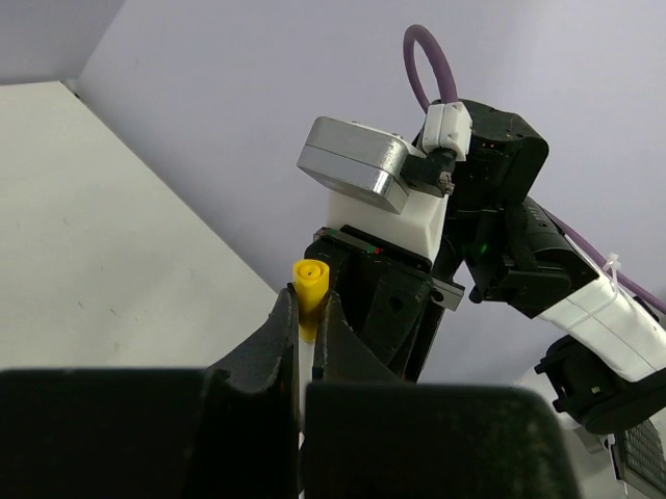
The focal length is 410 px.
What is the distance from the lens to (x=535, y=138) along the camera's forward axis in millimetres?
225

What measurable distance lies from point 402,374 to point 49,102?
0.682 metres

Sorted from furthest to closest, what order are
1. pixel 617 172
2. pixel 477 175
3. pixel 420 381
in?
pixel 420 381, pixel 617 172, pixel 477 175

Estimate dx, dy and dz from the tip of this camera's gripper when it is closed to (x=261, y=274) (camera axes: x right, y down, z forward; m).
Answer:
(-0.133, 0.028, 0.665)

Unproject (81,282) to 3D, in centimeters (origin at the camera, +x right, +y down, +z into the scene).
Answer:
(-29.7, 3.6, 48.0)

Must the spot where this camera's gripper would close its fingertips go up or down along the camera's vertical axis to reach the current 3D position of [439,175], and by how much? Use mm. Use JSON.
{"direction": "up", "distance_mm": 48}

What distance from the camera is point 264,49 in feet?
2.075

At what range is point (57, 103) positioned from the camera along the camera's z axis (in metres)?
0.624

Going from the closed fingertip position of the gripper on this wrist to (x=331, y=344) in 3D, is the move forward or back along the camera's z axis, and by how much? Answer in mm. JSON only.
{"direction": "back", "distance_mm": 54}

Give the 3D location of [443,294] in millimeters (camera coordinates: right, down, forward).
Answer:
(53, 20, 192)

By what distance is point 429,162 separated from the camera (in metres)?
0.160

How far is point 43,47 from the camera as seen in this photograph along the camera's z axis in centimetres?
58.0

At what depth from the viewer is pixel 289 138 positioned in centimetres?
68.8

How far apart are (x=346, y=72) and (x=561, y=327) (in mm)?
482

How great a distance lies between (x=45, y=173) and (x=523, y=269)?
23.00 inches

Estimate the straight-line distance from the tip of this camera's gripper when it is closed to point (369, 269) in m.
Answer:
0.055

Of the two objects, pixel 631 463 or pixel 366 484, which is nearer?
pixel 366 484

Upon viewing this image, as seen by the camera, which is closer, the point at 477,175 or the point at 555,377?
the point at 477,175

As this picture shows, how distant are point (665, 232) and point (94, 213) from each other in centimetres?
87.4

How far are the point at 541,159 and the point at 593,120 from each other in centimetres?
47.3

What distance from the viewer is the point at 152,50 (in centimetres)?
65.8

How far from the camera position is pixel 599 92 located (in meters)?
0.582

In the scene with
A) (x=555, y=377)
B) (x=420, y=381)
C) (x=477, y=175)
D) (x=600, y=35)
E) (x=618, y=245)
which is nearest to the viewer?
(x=477, y=175)

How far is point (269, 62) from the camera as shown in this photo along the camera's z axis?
0.641 meters

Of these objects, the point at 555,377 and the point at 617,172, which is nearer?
the point at 555,377

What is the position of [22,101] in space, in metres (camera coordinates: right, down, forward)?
(-0.440, -0.215, 0.574)

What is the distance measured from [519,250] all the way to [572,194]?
1.593ft
